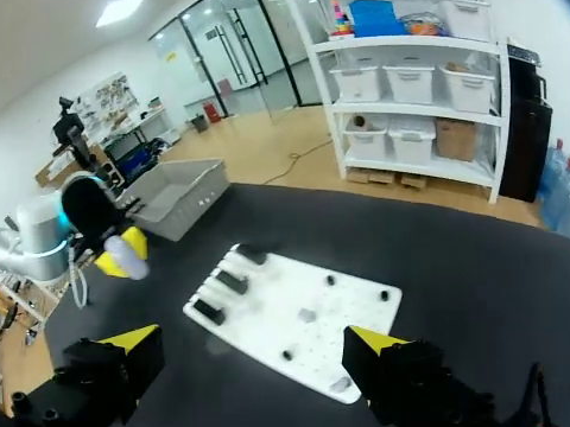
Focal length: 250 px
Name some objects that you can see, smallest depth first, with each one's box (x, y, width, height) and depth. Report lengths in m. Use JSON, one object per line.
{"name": "white plastic board", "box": [183, 246, 218, 157], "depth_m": 0.323}
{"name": "gray plastic crate", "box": [122, 159, 107, 82], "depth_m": 0.745}
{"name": "white storage bin", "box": [384, 60, 51, 44], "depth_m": 0.987}
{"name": "brown cardboard box", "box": [436, 119, 41, 42], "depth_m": 1.159}
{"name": "white metal shelf", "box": [331, 96, 171, 31], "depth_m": 1.183}
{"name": "white storage bin", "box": [329, 64, 52, 38], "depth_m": 1.186}
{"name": "white storage bin", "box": [388, 116, 48, 49], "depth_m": 1.242}
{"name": "white storage bin", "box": [344, 115, 44, 46], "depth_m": 1.462}
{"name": "white metal shelf", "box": [344, 147, 151, 40], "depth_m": 1.483}
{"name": "brown cardboard box", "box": [36, 144, 80, 45], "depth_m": 2.501}

